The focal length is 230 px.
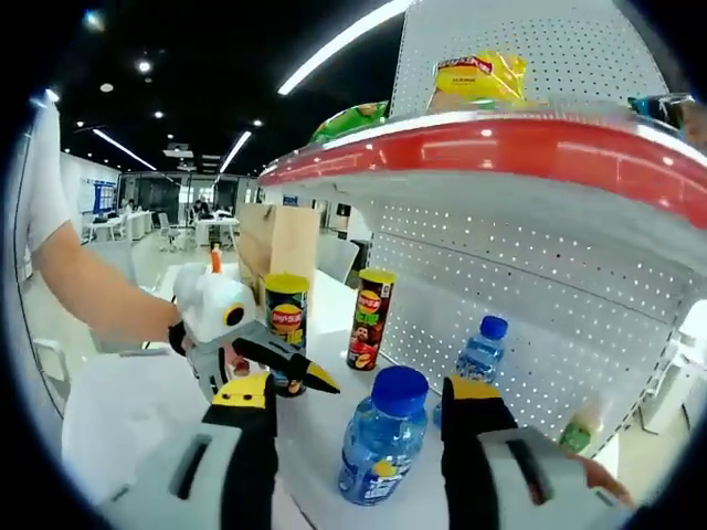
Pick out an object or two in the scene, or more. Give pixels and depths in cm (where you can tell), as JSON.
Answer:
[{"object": "yellow-lidded can", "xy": [286, 320], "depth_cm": 30.5}, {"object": "red chip can", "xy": [368, 318], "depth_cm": 43.1}, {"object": "yellow snack bag", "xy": [475, 77]}]

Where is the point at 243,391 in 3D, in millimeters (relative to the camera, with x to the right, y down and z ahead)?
(-53, 55, 81)

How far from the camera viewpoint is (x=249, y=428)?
0.06 m

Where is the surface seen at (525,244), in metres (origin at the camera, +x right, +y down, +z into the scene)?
(0.256, -0.033, 0.307)

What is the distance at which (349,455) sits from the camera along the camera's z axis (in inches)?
5.97

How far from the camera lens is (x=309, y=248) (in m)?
0.93

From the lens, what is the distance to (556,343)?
0.847 feet

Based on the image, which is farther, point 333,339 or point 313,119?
point 313,119

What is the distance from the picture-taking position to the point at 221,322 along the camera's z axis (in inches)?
7.22

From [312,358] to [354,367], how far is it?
3.79 inches

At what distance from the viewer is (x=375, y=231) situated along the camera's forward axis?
58.6 centimetres

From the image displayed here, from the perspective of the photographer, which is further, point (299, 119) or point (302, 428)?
point (299, 119)

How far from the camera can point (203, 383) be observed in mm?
164

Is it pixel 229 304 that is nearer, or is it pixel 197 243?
pixel 229 304

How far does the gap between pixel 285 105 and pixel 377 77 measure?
58.58 inches

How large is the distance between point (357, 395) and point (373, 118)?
0.51m

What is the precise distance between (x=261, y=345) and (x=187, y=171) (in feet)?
24.50

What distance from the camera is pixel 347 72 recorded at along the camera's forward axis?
1.83 metres
